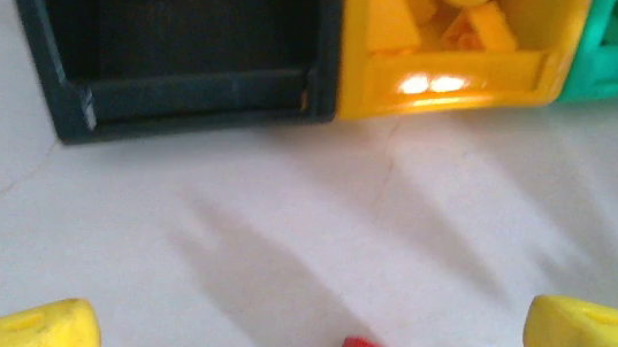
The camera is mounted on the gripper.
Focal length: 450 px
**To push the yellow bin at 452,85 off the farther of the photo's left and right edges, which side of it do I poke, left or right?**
Right.

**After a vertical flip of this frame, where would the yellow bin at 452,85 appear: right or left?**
Right.

